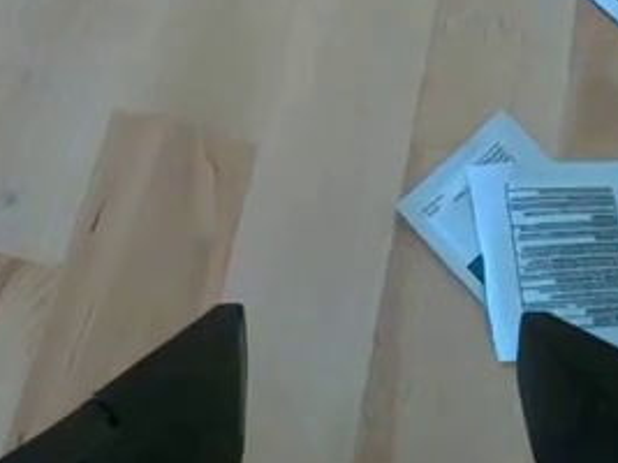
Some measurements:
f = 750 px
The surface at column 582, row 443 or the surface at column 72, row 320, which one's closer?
surface at column 582, row 443
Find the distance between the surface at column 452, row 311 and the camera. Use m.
0.211
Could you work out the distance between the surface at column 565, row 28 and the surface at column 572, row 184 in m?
0.055
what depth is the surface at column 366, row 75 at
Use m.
0.229
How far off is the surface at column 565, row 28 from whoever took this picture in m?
0.240
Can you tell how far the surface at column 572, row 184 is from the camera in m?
0.223
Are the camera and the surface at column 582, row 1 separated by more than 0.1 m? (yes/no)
yes
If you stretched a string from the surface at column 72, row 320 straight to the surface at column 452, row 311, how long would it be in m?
0.103
